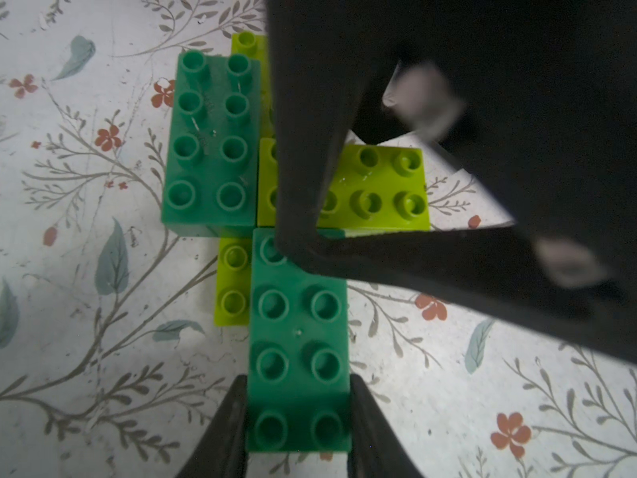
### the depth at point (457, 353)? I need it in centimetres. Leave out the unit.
12.9

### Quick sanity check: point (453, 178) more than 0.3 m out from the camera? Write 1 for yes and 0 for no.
0

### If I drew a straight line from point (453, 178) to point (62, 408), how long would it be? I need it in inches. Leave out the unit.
7.9

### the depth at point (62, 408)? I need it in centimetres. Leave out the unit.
9.7

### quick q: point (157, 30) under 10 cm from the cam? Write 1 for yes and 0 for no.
0

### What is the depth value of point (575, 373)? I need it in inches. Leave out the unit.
5.4

